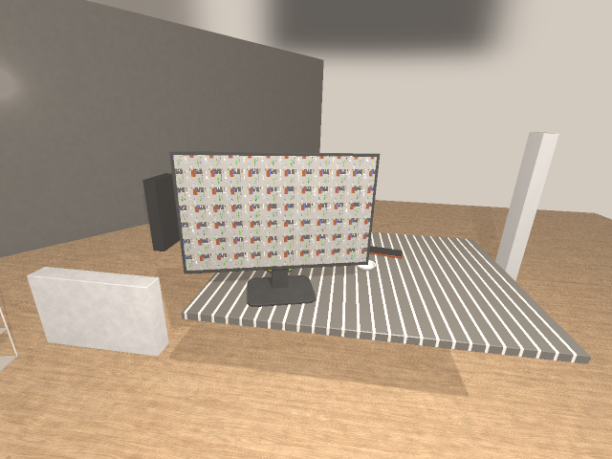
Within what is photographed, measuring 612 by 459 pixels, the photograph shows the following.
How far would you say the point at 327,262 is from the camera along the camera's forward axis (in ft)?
3.387

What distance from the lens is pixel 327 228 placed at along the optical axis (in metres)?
0.989

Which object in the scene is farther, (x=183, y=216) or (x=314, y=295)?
(x=314, y=295)

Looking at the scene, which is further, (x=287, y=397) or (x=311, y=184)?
(x=287, y=397)

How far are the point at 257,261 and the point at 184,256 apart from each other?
8.78 inches

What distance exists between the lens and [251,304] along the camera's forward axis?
0.952 metres

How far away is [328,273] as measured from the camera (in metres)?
1.177

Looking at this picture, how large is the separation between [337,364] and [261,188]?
4.686 feet

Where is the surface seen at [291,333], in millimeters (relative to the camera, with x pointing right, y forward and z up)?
(-105, 2187, -733)

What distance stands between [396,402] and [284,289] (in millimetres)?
1125

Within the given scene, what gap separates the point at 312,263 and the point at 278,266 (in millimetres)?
111

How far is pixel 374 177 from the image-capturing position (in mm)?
956

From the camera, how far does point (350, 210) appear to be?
98.2 centimetres

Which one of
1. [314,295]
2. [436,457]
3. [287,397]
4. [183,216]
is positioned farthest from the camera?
[287,397]

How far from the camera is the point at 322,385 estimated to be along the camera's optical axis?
176.7 cm

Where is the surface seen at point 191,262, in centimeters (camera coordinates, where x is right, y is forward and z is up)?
(-35.2, 95.4, -10.2)

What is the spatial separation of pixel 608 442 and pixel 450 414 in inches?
28.41

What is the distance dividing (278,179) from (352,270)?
0.498m

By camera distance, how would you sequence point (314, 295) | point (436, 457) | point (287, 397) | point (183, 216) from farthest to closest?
point (287, 397), point (436, 457), point (314, 295), point (183, 216)

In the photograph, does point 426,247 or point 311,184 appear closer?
point 311,184

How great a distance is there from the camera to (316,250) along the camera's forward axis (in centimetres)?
100.9

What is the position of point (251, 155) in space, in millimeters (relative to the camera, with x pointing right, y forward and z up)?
(-153, 875, 209)

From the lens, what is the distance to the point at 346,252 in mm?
1032
